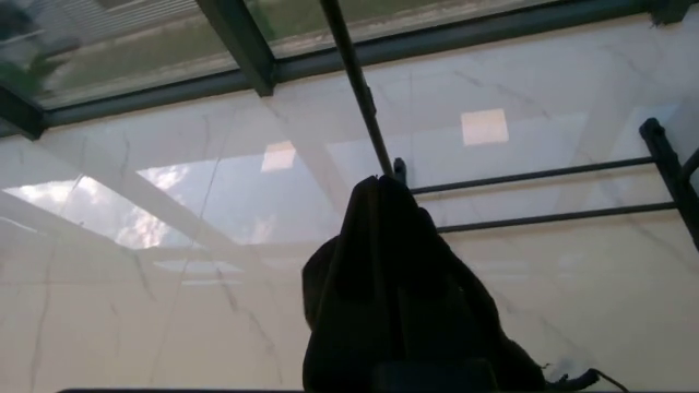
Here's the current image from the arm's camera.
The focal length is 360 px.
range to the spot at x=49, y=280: 142 cm.
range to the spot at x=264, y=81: 154 cm.
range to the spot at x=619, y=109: 112 cm.
